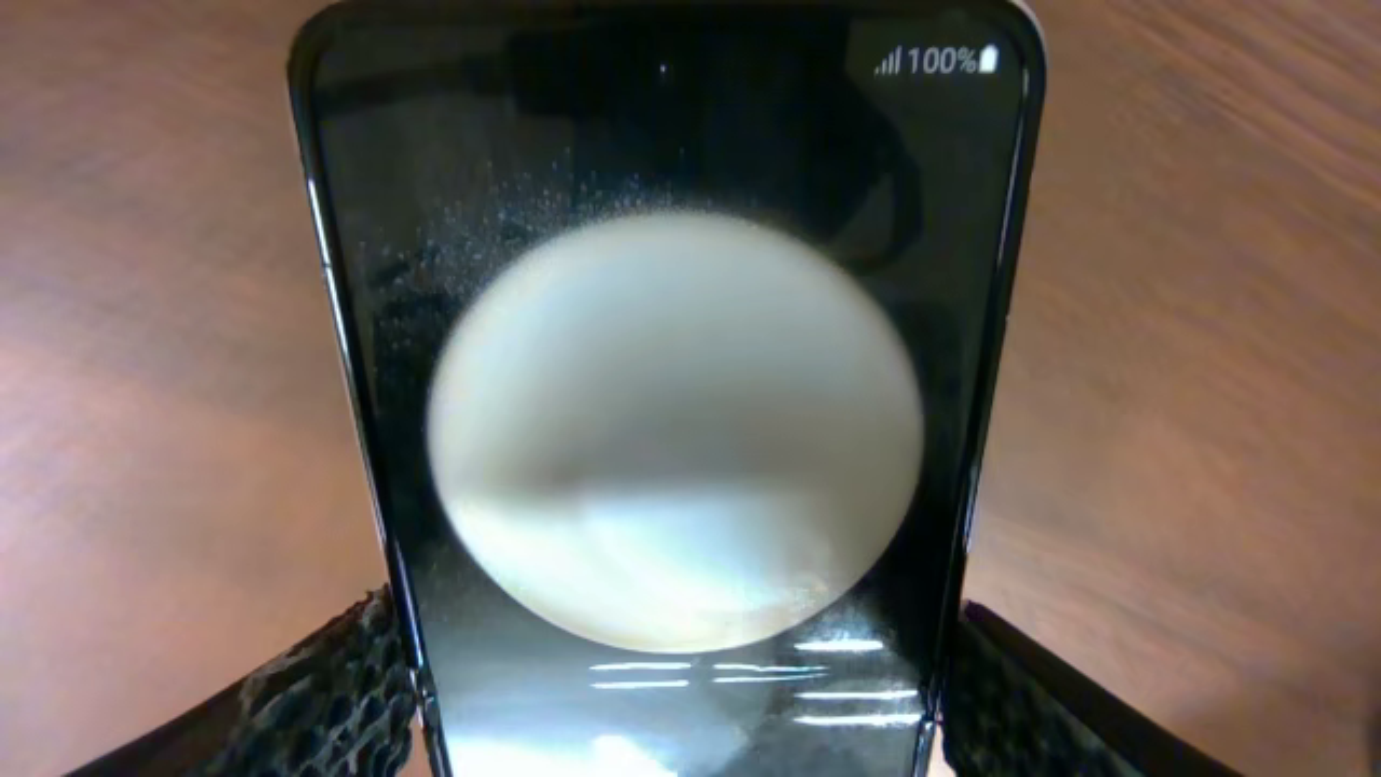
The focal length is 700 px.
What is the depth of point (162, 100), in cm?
15.1
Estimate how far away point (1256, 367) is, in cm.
21.2
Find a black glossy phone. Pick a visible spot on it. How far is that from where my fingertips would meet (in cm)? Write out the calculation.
Where the fingertips would meet: at (683, 638), depth ~ 9.5 cm
Black glossy phone: at (506, 121), depth ~ 7.5 cm
Forward = object depth - fingertip depth = 7.5 - 9.5 = -2.0 cm
Right of the fingertips ~ -1.9 cm
Down from the fingertips ~ -6.3 cm
Distance = sqrt(forward**2 + right**2 + down**2) = sqrt((-2.0)**2 + (-1.9)**2 + (-6.3)**2) = 6.9 cm
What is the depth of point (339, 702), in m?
0.07
